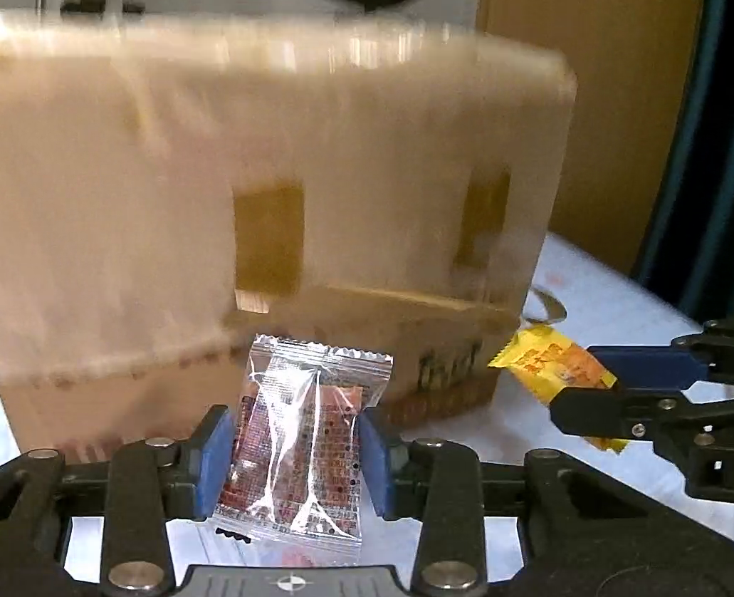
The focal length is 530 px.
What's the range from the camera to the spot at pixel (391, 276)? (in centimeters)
25.1

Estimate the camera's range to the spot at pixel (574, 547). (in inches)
2.6

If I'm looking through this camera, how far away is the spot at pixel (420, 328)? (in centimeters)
28.4

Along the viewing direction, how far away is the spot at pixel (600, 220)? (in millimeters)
720

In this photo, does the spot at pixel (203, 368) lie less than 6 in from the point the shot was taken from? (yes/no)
No.

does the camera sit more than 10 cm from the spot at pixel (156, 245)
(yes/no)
Yes.

